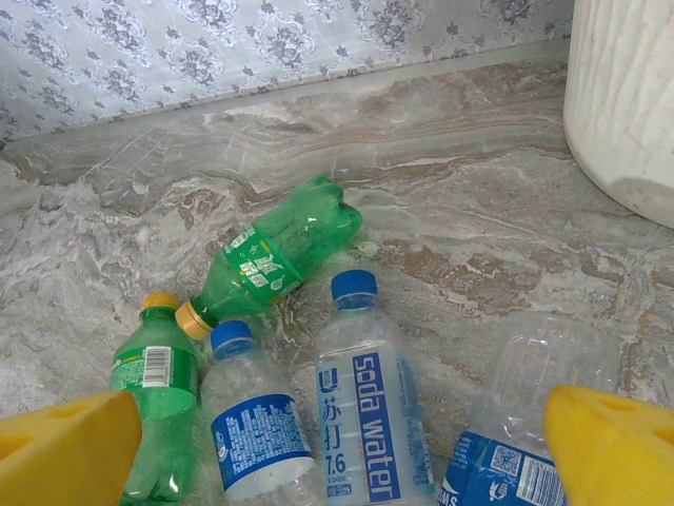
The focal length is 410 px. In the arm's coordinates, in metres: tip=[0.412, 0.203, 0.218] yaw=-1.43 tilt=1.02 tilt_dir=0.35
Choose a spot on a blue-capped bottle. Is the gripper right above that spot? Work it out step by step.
Blue-capped bottle: pixel (375, 450)
Spot straight below the gripper: (446, 465)
Error right in the picture ≈ -0.030 m
Error up in the picture ≈ 0.004 m
Picture right, in the arm's axes = (cos(yaw), sin(yaw)) = (cos(-1.43), sin(-1.43)) = (0.140, -0.990)
Picture up, in the arm's axes = (-sin(yaw), cos(yaw)) = (0.990, 0.140)
Move = error right · picture right + error up · picture up = -0.030 · (0.140, -0.990) + 0.004 · (0.990, 0.140) = (0.000, 0.030) m
Goal = tip + move = (0.412, 0.203) + (0.000, 0.030) = (0.412, 0.233) m
Distance to move = √(0.000² + 0.030²) = 0.030 m
Lined up (within 0.02 m)? 0.030 ≥ 0.02, so no
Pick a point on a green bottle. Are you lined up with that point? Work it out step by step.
Green bottle: pixel (270, 258)
Spot straight below the gripper: (446, 465)
Error right in the picture ≈ -0.098 m
Error up in the picture ≈ 0.132 m
Picture right, in the arm's axes = (cos(yaw), sin(yaw)) = (cos(-1.43), sin(-1.43)) = (0.140, -0.990)
Picture up, in the arm's axes = (-sin(yaw), cos(yaw)) = (0.990, 0.140)
Move = error right · picture right + error up · picture up = -0.098 · (0.140, -0.990) + 0.132 · (0.990, 0.140) = (0.117, 0.116) m
Goal = tip + move = (0.412, 0.203) + (0.117, 0.116) = (0.529, 0.319) m
Distance to move = √(0.117² + 0.116²) = 0.165 m
Lined up (within 0.02 m)? 0.165 ≥ 0.02, so no
